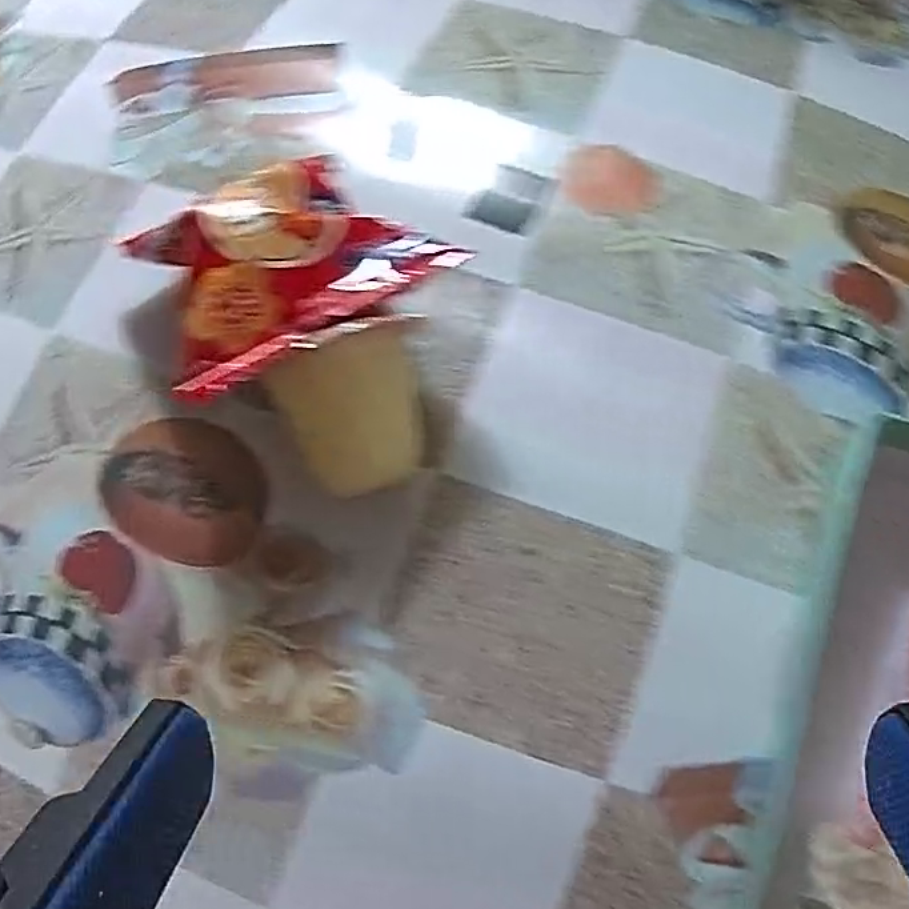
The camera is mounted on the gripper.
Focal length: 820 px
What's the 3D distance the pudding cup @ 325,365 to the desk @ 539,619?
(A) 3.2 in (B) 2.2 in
A
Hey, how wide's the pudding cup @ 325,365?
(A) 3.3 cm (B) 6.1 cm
A
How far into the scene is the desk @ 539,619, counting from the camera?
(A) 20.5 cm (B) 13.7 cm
A
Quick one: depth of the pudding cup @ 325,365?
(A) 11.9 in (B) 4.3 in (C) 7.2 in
C
